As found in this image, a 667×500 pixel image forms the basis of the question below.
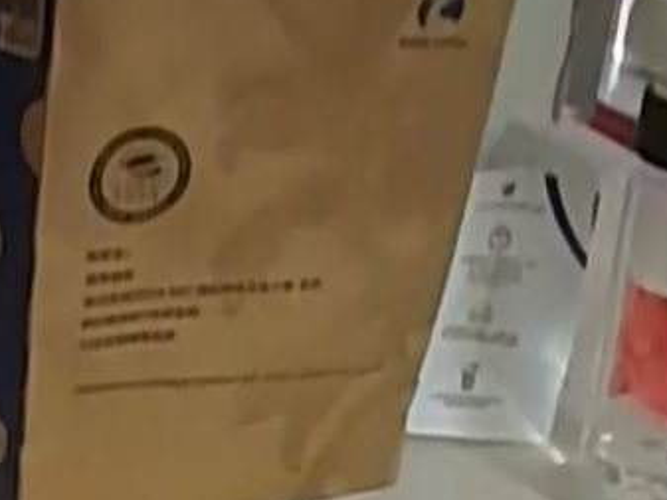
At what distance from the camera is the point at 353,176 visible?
737 millimetres

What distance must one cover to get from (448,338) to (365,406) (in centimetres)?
12.1

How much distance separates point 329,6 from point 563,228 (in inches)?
9.31

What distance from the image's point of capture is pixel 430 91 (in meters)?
0.737

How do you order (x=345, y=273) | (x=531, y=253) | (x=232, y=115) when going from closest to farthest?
(x=232, y=115), (x=345, y=273), (x=531, y=253)

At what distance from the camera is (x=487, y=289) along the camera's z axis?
87.7cm

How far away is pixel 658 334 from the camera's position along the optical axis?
807 millimetres

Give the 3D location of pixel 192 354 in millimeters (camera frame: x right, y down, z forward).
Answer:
(-65, 49, 727)

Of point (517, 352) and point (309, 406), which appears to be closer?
point (309, 406)

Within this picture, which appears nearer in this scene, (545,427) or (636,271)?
(636,271)

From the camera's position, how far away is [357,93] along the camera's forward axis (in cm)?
72.2

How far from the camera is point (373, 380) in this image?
769 millimetres

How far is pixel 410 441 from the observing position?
84.8cm

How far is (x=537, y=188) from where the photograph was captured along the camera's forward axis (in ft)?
2.863

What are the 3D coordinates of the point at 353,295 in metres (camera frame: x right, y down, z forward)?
(0.009, 0.022, 0.759)

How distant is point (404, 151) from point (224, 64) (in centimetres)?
11.1

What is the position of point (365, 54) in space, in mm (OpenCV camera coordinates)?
(14, -88, 711)

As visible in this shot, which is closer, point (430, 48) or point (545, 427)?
point (430, 48)

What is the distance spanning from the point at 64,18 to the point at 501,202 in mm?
300

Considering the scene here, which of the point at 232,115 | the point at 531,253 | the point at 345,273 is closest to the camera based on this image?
the point at 232,115

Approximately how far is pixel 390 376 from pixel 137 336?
0.443ft

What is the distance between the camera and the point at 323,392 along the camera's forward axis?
76.1 cm

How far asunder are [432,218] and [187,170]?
140 millimetres
